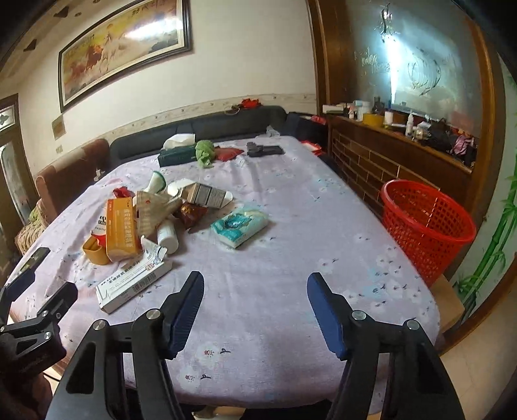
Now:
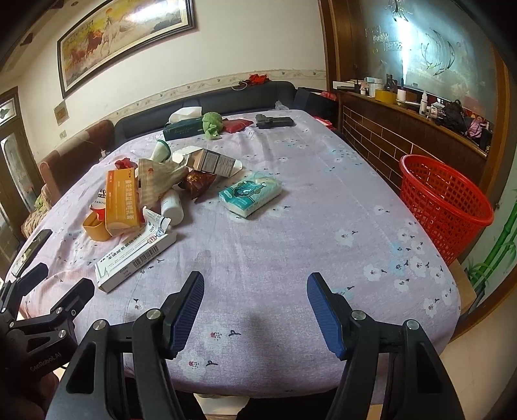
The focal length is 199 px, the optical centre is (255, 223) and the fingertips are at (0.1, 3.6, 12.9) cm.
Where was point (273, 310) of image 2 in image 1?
[259, 331]
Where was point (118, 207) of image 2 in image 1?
[118, 235]
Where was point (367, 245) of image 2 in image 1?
[346, 272]
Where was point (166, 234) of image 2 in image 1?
[162, 262]
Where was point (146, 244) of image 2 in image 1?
[144, 270]
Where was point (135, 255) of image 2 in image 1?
[134, 281]
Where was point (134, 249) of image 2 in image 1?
[133, 275]
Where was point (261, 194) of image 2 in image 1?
[249, 226]
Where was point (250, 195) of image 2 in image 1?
[239, 227]
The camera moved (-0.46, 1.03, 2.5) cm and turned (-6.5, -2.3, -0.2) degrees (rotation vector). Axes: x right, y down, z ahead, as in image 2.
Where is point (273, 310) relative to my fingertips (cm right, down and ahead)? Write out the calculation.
Same point in image 1: (259, 331)
Lens distortion: too large to triangulate
Depth ~ 15.5 cm
Right of the camera ~ 1.6 cm
Down from the camera ~ 7.3 cm
From the fingertips = (right, down, depth) - fingertips = (1.6, 7.3, 15.5) - (0.1, 3.6, 12.9) = (1.5, 3.7, 2.6) cm
Between the fingers? no
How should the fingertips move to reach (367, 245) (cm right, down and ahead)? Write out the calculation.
Same point in image 1: (346, 272)
Lens distortion: too large to triangulate
Depth ~ 19.3 cm
Right of the camera ~ 12.4 cm
Down from the camera ~ 2.4 cm
From the fingertips = (right, down, depth) - fingertips = (12.4, 2.4, 19.3) - (0.1, 3.6, 12.9) = (12.3, -1.2, 6.4) cm
Between the fingers? no
